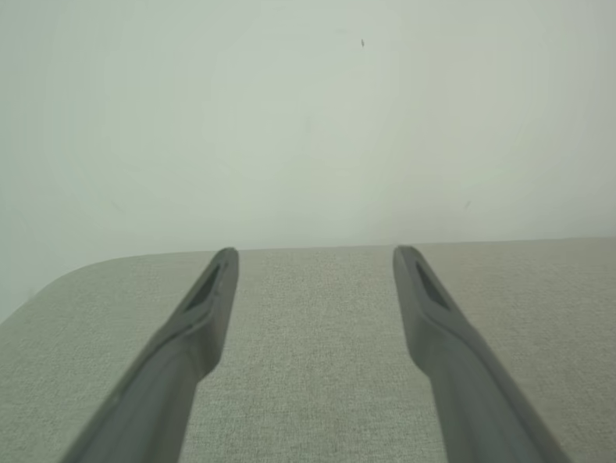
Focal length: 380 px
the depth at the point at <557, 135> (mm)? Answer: Approx. 596 mm.
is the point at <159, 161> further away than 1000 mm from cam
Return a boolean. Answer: False
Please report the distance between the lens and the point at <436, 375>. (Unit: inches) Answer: Approx. 3.1 in.
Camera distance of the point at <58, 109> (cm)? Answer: Approx. 57.7 cm.
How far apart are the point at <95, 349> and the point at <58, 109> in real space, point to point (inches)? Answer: Approx. 17.0 in.
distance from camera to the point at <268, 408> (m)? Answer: Approx. 0.248 m.
